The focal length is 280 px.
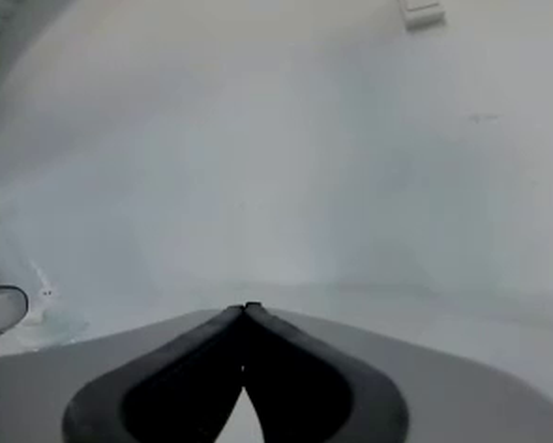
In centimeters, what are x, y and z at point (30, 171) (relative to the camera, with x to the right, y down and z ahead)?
(-121.8, -19.8, 110.1)

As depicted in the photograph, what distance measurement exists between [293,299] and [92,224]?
2.581 feet

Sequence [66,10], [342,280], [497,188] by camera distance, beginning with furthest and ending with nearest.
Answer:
[66,10] → [342,280] → [497,188]

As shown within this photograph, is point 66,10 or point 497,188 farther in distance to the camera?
point 66,10

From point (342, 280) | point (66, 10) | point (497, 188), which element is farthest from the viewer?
point (66, 10)

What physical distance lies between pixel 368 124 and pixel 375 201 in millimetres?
165

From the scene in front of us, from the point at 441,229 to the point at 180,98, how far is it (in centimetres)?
73.4

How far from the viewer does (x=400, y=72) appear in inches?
20.55

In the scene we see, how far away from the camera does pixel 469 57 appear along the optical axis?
1.525ft

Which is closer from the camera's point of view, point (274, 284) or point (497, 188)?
point (497, 188)

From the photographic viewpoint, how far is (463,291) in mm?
561

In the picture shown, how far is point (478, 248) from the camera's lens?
53.7cm

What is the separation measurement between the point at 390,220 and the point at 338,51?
1.275 feet

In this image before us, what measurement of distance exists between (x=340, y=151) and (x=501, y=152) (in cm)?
33.6

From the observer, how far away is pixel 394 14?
1.618 feet

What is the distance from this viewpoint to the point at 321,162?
621mm

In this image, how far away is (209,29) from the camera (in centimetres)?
64.9

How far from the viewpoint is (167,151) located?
0.769 metres

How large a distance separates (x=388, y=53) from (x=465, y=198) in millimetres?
341

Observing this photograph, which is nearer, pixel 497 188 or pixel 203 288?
pixel 497 188

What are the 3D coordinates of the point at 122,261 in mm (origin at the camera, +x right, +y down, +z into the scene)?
(-529, 156, 916)

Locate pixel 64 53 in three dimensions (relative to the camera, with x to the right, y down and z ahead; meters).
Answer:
(-0.925, -0.700, 0.890)

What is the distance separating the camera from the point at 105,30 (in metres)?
0.786
